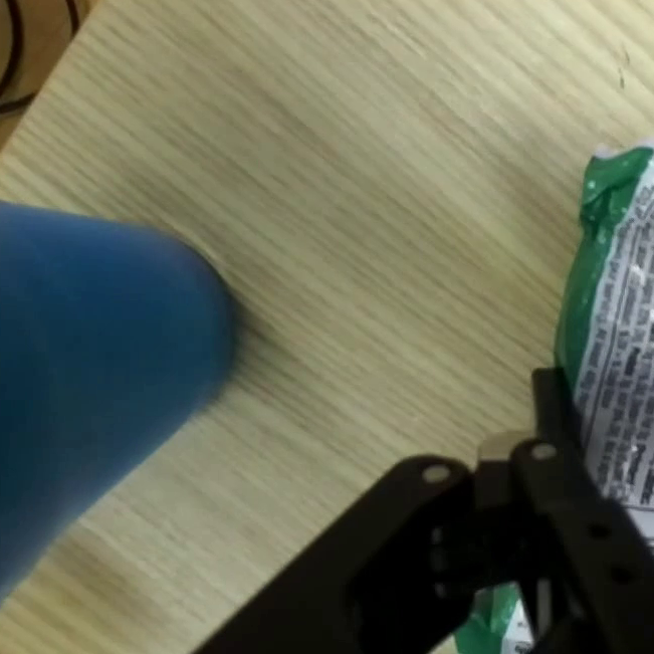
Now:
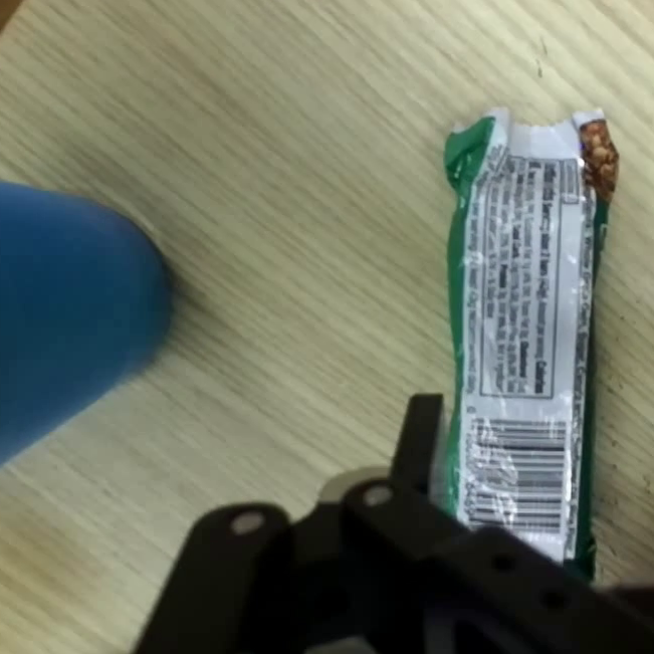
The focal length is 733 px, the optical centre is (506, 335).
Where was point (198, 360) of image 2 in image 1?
[264, 395]
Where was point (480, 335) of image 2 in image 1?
moved
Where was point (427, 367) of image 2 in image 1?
[506, 399]
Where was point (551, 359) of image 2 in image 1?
moved
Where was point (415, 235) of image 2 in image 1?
[491, 258]
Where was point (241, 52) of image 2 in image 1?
[307, 71]
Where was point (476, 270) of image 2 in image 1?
moved
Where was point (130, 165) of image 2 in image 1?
[192, 192]
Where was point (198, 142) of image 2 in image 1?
[263, 166]
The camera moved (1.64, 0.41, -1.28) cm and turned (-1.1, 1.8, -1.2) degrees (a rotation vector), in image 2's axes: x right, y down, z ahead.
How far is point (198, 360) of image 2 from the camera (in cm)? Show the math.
Match in image 1: (264, 395)
Lens distortion: small
Without the rotation = (264, 395) rotated by (1.1, -1.8, 1.2) degrees = (237, 376)
Parallax in x = 237 - 198 = 39 px
Pixels from centre = 237 - 506 = -269 px
Depth = (focal length * move right - pixels from centre * move ahead) / parallax = (733 * 1.64 - (-269) * (-1.28)) / 39 = (1202.12 - 344.32) / 39 = 857.8 / 39 = 22.0 cm
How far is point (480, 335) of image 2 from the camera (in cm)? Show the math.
Match in image 1: it moved, so can't triangulate
Depth by eye ~ 19.0 cm
